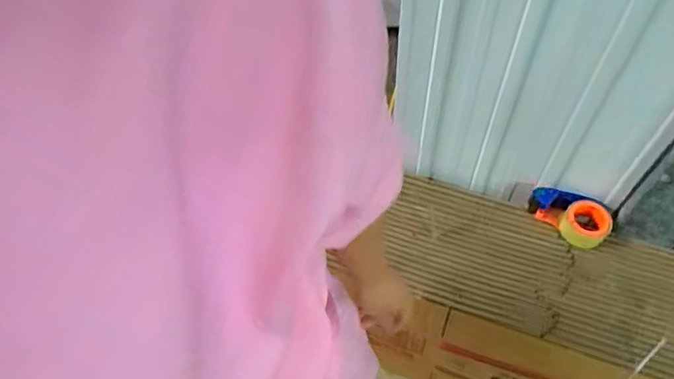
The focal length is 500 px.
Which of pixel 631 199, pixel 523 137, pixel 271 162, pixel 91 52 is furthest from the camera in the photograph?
pixel 523 137

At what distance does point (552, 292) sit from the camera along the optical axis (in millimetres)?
975

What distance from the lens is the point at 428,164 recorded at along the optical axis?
1265 millimetres

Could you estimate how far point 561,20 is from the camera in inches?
36.65

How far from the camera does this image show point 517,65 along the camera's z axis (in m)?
1.053

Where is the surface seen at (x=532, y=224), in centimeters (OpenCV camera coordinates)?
(40.9, 7.4, 104.1)

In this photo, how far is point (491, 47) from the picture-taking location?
105.7 cm

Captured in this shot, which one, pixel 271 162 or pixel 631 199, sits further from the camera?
pixel 631 199

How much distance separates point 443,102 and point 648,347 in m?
0.652

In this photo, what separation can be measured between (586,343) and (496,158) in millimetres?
465

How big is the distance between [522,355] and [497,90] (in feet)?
1.842

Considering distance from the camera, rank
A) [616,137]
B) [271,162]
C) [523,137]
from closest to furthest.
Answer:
1. [271,162]
2. [616,137]
3. [523,137]

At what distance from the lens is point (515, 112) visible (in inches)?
44.24

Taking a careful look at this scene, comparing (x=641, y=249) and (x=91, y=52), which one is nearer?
(x=91, y=52)

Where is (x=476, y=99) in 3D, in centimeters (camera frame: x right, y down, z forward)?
(32.3, -20.8, 115.2)

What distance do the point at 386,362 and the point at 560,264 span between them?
565mm

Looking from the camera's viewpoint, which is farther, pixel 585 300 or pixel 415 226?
pixel 415 226

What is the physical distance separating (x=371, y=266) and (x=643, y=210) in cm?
58.4

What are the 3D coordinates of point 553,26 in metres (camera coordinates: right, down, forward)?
(0.413, -0.311, 0.951)

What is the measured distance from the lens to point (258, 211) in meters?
0.209

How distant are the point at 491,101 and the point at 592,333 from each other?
0.527m

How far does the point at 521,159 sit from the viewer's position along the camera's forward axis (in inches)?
45.98

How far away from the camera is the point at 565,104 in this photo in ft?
3.447
